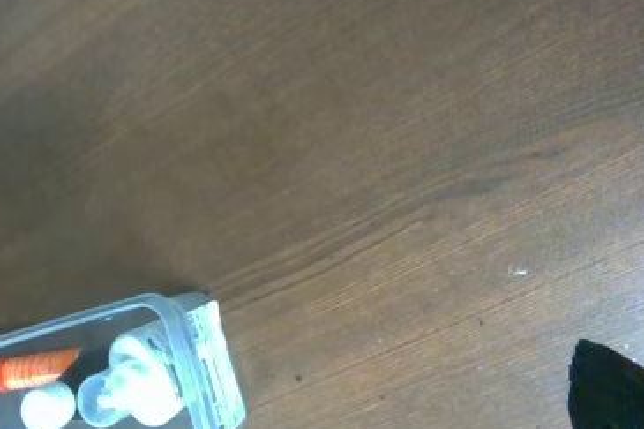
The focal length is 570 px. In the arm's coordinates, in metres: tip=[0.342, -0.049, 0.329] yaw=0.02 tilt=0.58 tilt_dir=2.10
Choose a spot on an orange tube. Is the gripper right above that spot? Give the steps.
Orange tube: at (29, 371)
Spot straight below the gripper: (391, 254)
Gap right in the image ≈ -0.289 m
Gap up in the image ≈ -0.102 m
Image right, in the arm's axes = (cos(yaw), sin(yaw)) = (cos(0.02), sin(0.02)) = (1.000, 0.020)
Image up, in the arm's axes = (-sin(yaw), cos(yaw)) = (-0.020, 1.000)
Move = gap right * image right + gap up * image up = -0.289 * (1.000, 0.020) + (-0.102) * (-0.020, 1.000) = (-0.287, -0.108) m
Target = tip + move = (0.342, -0.049) + (-0.287, -0.108) = (0.055, -0.157) m
Distance to move = sqrt((-0.287)^2 + (-0.108)^2) = 0.307 m
Lined up (within 0.02 m)? 0.307 >= 0.02, so no
